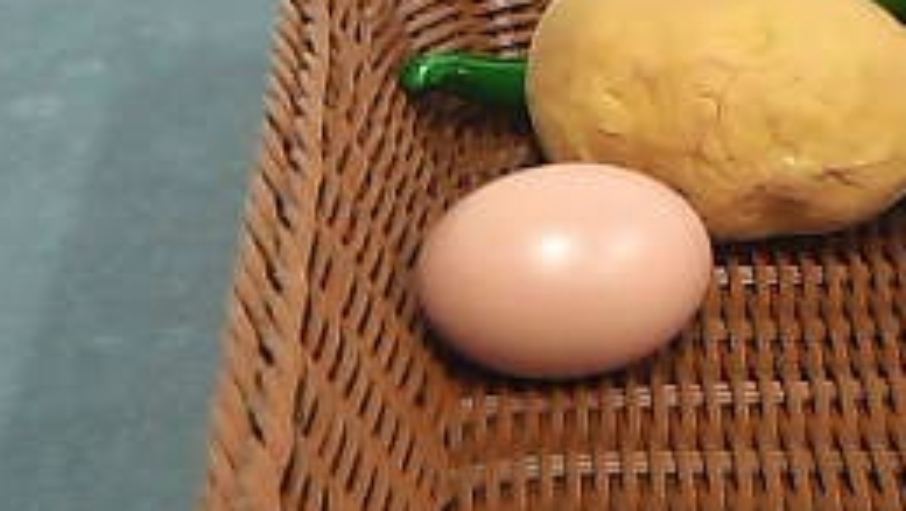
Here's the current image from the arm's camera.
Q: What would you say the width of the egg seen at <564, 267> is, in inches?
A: 2.3 inches
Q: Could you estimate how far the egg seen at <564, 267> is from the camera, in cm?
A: 30.5 centimeters
